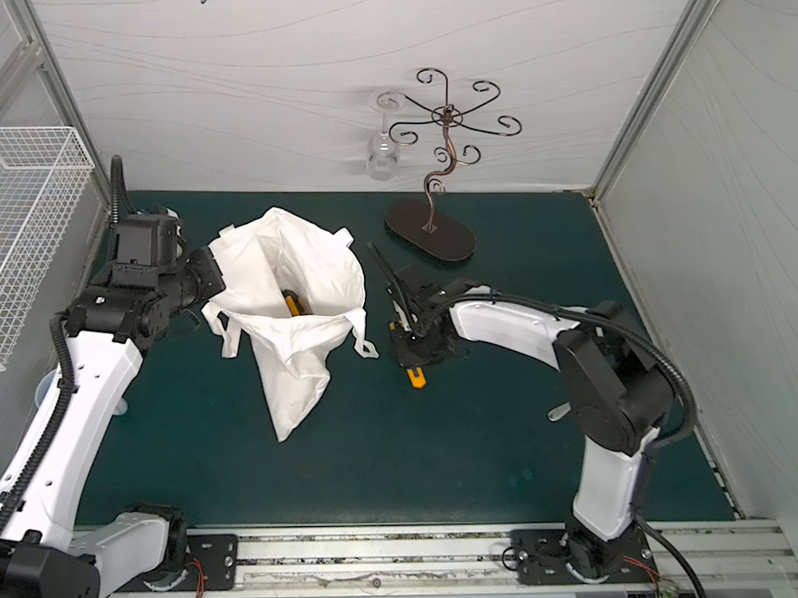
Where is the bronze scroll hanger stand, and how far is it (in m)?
(411, 222), 1.162 m
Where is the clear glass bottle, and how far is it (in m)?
(383, 154), 1.016 m
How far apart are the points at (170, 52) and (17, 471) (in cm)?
80.0
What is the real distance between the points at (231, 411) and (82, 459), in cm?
44.1
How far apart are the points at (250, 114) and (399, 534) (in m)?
0.843
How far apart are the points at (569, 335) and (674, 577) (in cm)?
52.4
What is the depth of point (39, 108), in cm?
99.9
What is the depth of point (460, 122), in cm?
91.9
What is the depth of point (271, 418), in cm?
87.4
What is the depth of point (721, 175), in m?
0.886
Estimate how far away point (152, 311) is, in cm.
53.3
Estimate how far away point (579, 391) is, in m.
0.517
